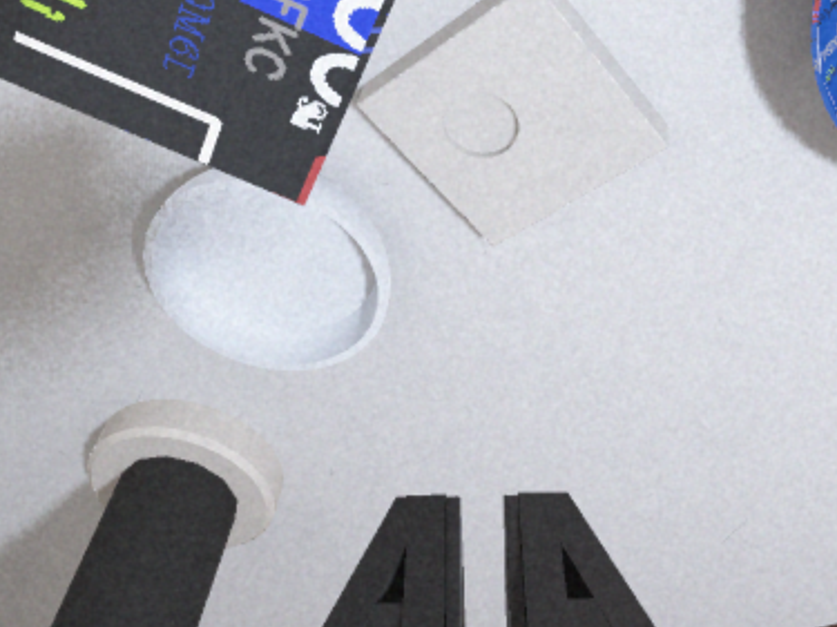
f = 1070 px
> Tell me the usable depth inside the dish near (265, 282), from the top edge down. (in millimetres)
17 mm
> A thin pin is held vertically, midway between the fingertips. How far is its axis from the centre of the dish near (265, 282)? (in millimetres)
209 mm
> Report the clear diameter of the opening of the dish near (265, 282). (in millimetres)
87 mm
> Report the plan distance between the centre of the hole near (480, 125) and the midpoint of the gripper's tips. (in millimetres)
112 mm
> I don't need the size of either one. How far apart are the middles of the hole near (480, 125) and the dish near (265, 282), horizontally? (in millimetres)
107 mm
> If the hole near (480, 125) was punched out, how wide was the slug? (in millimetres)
26 mm
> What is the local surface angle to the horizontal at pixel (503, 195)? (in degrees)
0°
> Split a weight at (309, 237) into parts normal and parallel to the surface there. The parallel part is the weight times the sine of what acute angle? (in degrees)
0°
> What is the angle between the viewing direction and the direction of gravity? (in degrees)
43°
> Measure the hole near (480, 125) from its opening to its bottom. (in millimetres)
3 mm
